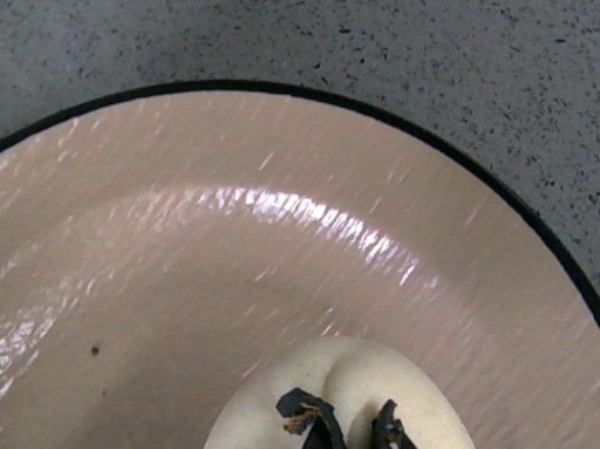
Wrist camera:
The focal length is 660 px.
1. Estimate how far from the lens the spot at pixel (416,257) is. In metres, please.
0.193 metres
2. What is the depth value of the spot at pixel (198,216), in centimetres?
20.3 centimetres
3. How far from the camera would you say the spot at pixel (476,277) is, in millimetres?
185 millimetres
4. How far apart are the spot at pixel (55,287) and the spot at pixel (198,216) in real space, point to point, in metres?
0.048 metres
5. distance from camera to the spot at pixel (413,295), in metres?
0.192 metres
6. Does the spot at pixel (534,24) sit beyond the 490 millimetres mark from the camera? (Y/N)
N
